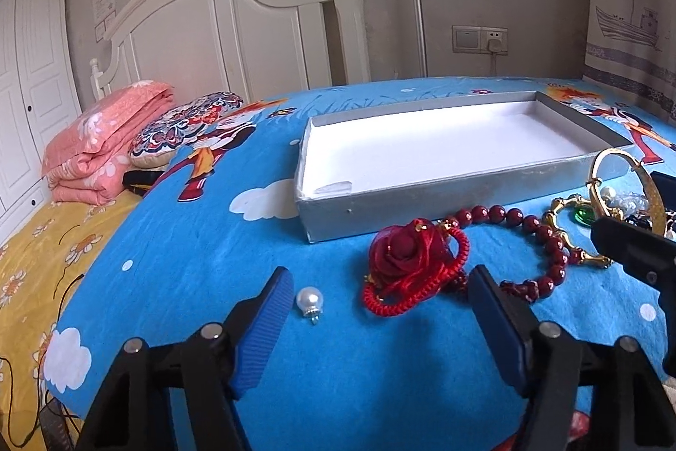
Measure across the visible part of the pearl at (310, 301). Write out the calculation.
Real size ≈ 1.6 cm
Endpoints: (299, 290), (322, 313)
Apparent size = √((322 − 299)² + (313 − 290)²) = 33 px
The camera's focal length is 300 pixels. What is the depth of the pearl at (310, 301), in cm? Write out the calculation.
Distance = focal length × real size ÷ apparent size = 300 × 1.6 ÷ 33 = 14.5 cm
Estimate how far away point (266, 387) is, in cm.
10.8
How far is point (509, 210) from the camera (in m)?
0.184
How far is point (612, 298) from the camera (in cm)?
12.1
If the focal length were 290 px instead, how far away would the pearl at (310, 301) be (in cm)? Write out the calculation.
Distance = focal length × real size ÷ apparent size = 290 × 1.6 ÷ 33 = 14.1 cm
